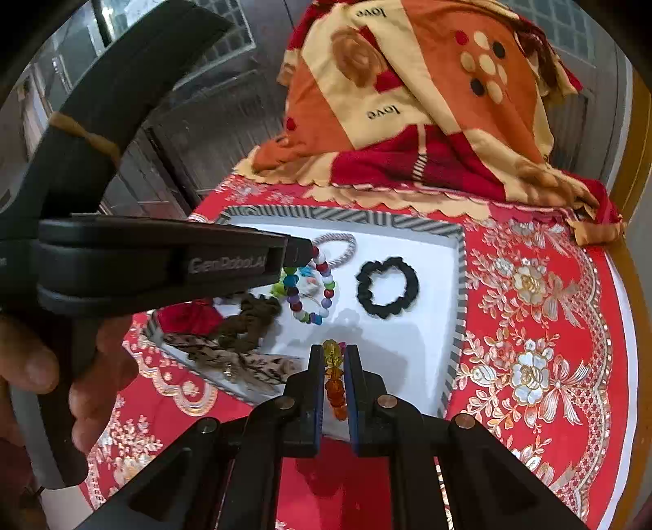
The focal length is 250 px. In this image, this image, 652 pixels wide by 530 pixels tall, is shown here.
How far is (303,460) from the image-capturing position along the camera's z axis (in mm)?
176

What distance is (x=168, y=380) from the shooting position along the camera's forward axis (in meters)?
0.244

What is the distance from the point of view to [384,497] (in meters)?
0.145

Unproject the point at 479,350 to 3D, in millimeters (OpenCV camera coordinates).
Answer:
(139, 56, 198)

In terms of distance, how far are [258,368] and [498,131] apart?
1.583ft

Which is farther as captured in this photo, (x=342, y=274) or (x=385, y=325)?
(x=342, y=274)

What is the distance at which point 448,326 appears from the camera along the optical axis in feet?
0.703

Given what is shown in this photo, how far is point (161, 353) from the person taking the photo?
0.268 m

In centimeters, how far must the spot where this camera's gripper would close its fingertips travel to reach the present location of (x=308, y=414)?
5.8

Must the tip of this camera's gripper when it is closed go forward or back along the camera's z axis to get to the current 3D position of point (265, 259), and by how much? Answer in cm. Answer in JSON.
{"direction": "back", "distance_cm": 5.0}

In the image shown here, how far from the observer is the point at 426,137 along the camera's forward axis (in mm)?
339

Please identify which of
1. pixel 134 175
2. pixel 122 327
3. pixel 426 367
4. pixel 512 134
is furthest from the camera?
pixel 134 175

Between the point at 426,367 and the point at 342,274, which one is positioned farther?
the point at 342,274

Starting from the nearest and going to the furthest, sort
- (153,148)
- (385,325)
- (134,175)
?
(385,325)
(153,148)
(134,175)

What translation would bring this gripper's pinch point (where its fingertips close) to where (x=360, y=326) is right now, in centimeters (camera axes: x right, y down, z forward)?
(2.9, -0.1, 10.7)

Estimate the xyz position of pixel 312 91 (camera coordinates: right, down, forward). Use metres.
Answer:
(-0.031, -0.369, 0.362)

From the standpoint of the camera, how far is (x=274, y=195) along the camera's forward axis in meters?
0.407

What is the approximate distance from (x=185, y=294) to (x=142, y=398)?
1.017 ft

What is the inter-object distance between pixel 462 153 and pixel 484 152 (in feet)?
0.123

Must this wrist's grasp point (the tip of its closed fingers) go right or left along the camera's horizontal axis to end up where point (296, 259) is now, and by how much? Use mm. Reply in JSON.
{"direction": "left", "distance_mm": 19}

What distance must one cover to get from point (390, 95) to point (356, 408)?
1.538ft

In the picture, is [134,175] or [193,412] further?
[134,175]

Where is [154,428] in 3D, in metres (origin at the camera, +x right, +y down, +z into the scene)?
(-0.206, 0.165, 0.210)

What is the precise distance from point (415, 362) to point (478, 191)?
10.64 inches

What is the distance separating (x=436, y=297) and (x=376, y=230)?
10.8 centimetres

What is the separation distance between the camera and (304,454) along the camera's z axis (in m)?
0.061

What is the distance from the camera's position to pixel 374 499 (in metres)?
0.146
